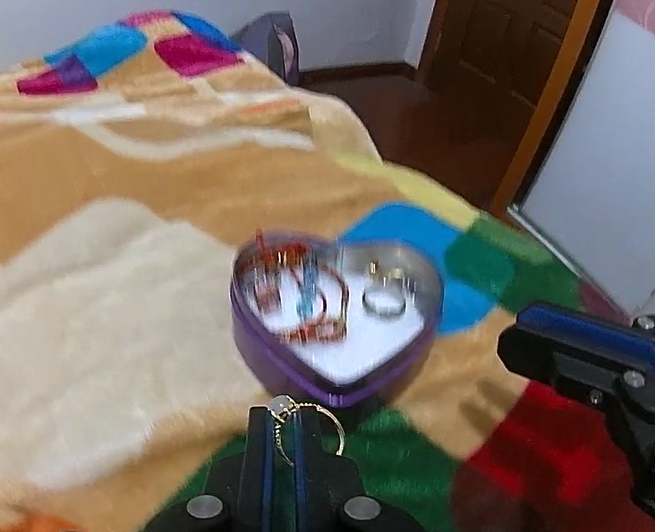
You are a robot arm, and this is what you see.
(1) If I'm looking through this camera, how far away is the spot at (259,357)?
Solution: 18.2 cm.
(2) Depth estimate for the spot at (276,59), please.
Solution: 129.1 cm.
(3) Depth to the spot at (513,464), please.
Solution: 17.1 cm.
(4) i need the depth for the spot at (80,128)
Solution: 28.8 cm.
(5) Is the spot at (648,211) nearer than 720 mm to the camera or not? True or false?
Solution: False.
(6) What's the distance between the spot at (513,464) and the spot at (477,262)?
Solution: 13.9 cm.
